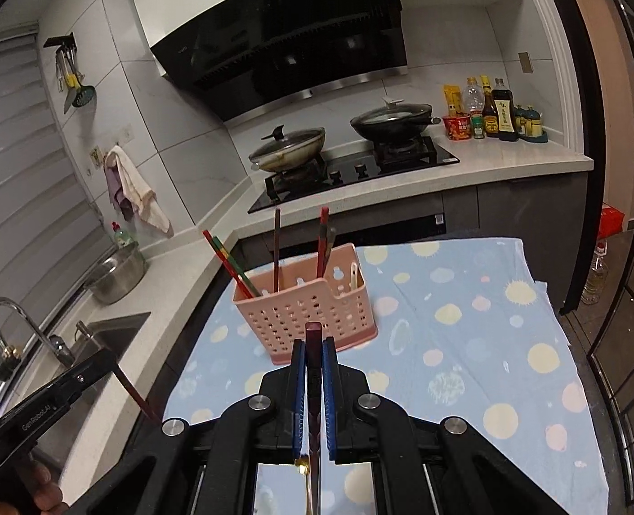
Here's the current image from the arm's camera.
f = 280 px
**Question:** I'd like the distance from the camera to pixel x=459, y=139.
**Answer:** 101.6 cm.

**Question:** I'd like the distance from the camera to pixel x=531, y=134.
**Answer:** 80.7 cm.

**Question:** I'd like the distance from the camera to pixel x=352, y=360.
**Answer:** 40.5 cm.

**Question:** I'd like the distance from the camera to pixel x=90, y=348.
**Answer:** 63.9 cm.

**Question:** I'd like the distance from the camera to pixel x=460, y=330.
**Answer:** 38.0 cm.

**Question:** I'd like the distance from the camera to pixel x=145, y=74.
**Answer:** 71.4 cm.

**Question:** how far away is pixel x=224, y=65 from the camera in this shot
**Answer:** 83.7 cm.

**Question:** In the actual world, pixel x=352, y=360 is how far from pixel x=224, y=65?
**Answer:** 107.5 cm.

